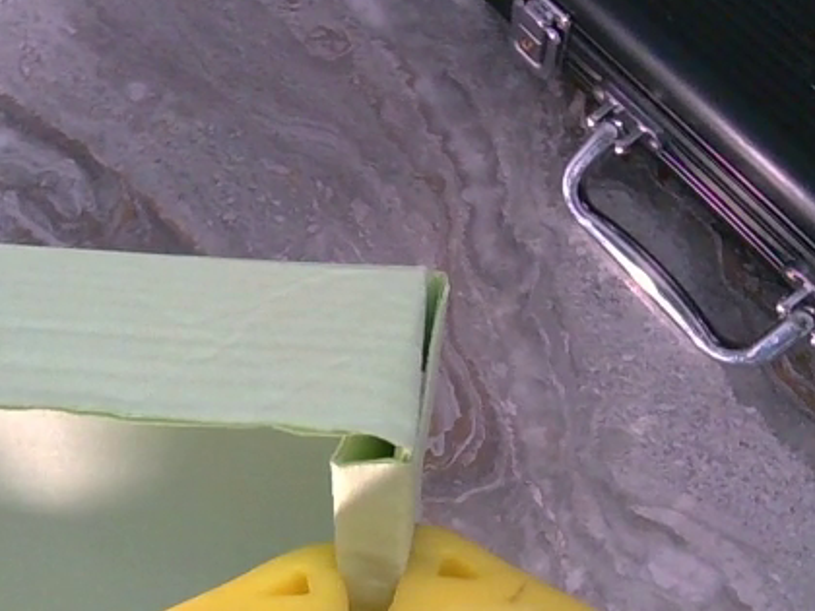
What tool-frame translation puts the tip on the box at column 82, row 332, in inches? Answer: 1.3 inches left; 1.2 inches up; 0.2 inches forward
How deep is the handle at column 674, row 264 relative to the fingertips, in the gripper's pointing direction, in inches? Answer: 8.0 inches
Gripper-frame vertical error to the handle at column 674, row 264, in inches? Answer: 1.7 inches down
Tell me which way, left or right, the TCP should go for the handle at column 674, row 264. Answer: right
